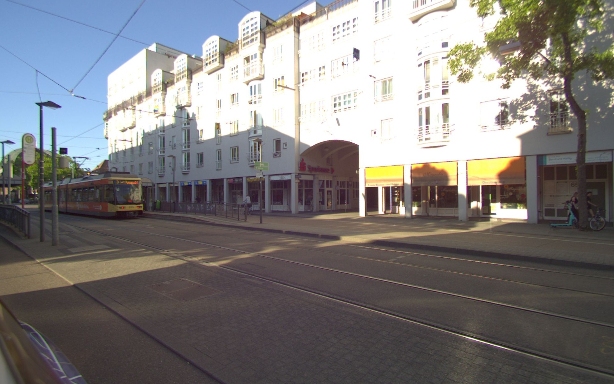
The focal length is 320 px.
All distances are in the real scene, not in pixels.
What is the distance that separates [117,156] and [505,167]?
57.8m

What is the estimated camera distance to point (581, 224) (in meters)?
15.7

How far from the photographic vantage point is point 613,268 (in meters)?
6.41

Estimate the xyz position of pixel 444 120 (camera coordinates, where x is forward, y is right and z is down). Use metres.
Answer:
(20.37, 9.06, -4.34)

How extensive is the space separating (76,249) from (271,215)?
19.8 metres

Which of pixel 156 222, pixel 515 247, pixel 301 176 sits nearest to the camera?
pixel 515 247

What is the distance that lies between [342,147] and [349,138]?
4.29 m

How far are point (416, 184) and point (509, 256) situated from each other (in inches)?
512

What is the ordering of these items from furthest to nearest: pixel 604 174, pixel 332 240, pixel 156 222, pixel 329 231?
pixel 156 222, pixel 604 174, pixel 329 231, pixel 332 240

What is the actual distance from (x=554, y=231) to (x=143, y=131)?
4989 centimetres

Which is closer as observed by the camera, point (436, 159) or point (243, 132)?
point (436, 159)

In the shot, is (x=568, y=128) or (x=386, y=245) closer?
(x=386, y=245)

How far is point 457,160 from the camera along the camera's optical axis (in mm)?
18678

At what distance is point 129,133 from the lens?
5144 cm

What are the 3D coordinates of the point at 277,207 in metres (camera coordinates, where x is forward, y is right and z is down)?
(33.08, -2.61, 1.71)

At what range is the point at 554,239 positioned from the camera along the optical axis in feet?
36.5

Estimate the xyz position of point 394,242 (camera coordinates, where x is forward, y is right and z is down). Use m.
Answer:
(9.81, 2.84, 1.54)

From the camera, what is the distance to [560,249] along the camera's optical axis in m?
8.25

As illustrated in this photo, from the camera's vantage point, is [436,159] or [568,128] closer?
[568,128]

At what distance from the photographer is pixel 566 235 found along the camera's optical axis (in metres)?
12.9

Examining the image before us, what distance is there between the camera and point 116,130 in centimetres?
5319

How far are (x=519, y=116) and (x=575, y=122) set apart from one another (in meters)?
2.31

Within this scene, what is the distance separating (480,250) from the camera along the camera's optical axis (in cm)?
818
